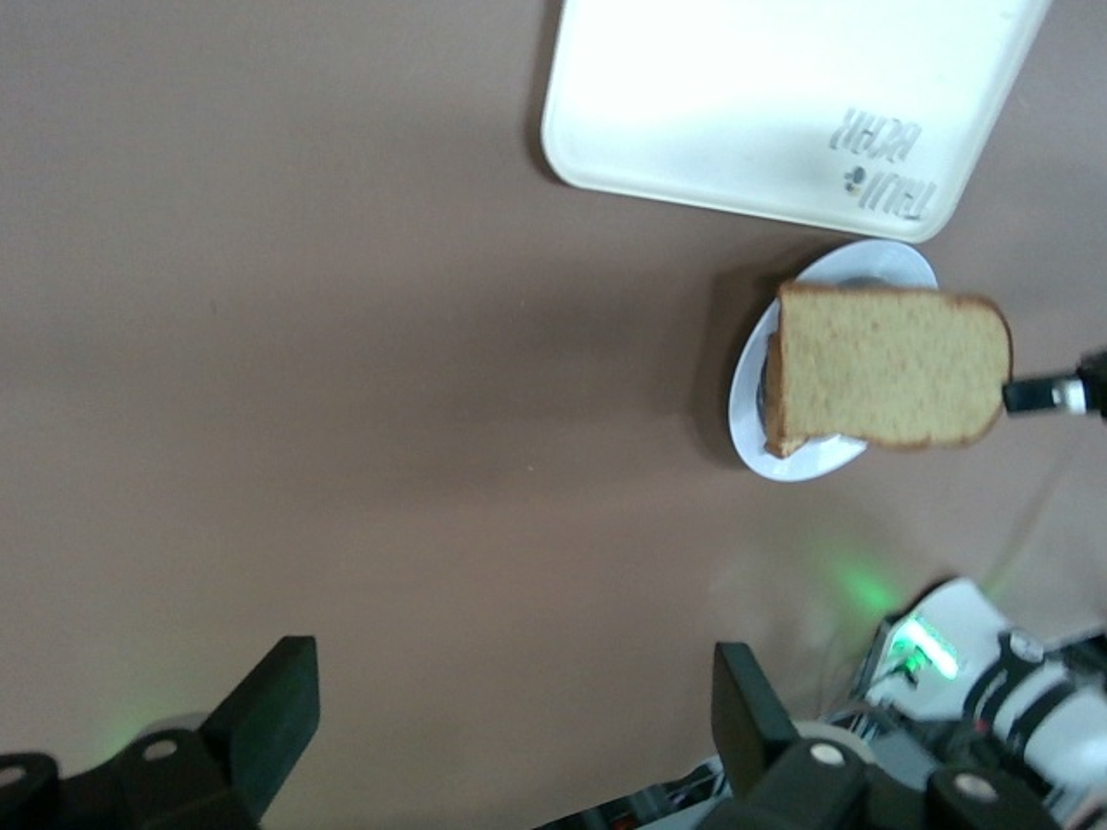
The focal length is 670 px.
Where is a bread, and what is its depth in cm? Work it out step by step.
Position in the image: (889, 367)
Endpoints: (767, 368), (1006, 381)
Size in the image = √((1006 − 767)² + (381 − 368)²) = 239 px
Actual size ≈ 18.3 cm
Depth = focal length × actual size ÷ size in the image = 670 × 18.3 ÷ 239 = 51.3 cm
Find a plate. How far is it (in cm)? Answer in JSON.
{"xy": [886, 260], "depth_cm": 52.7}
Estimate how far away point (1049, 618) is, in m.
1.139
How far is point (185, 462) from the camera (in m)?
0.411
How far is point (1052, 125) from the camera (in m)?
0.577
